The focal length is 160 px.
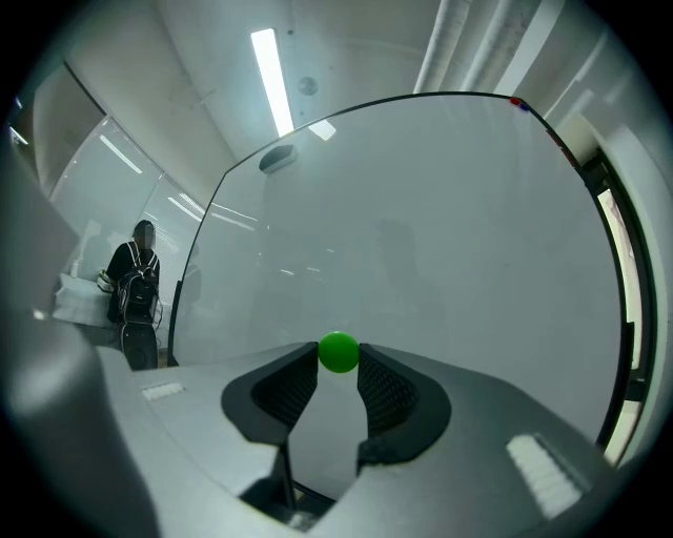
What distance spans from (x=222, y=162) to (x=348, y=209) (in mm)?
3269

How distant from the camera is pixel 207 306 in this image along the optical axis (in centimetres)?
35.8

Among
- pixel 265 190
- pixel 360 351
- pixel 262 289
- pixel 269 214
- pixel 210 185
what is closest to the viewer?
pixel 360 351

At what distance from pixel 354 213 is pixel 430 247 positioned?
0.122 metres

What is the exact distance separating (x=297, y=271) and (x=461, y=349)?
0.248 m

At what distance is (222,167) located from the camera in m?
2.173

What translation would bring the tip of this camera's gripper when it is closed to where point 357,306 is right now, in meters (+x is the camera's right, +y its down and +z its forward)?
(0.030, -0.001, 0.094)

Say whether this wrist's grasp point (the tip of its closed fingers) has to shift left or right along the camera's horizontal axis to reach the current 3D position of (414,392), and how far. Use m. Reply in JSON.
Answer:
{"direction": "right", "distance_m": 0.038}

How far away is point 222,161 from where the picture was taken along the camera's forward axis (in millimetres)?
2119

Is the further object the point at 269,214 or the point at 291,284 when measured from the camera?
the point at 269,214

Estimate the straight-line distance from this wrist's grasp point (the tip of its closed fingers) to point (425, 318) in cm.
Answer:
12.0

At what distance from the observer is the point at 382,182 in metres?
0.238

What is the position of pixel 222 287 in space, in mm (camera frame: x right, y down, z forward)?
(-291, 54, 345)

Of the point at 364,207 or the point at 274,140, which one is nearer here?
the point at 364,207

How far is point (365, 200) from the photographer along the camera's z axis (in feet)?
0.790

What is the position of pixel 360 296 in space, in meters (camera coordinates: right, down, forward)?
(0.028, 0.040, 0.202)

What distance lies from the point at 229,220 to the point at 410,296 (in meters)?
0.524

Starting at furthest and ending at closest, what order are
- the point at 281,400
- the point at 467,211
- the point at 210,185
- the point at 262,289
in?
1. the point at 210,185
2. the point at 262,289
3. the point at 467,211
4. the point at 281,400

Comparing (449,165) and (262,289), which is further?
(262,289)

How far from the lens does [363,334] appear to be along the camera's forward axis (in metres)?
0.186

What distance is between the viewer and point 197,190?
1891 millimetres

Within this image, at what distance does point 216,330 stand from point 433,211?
1.645 feet

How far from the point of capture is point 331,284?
22.4 centimetres

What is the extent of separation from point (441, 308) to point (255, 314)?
0.975 feet

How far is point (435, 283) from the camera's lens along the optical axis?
16.9cm

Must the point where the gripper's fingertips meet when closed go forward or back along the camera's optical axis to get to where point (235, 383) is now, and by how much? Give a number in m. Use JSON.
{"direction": "back", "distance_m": 0.059}

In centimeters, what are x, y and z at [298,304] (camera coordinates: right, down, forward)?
(-6.3, 5.9, 23.7)
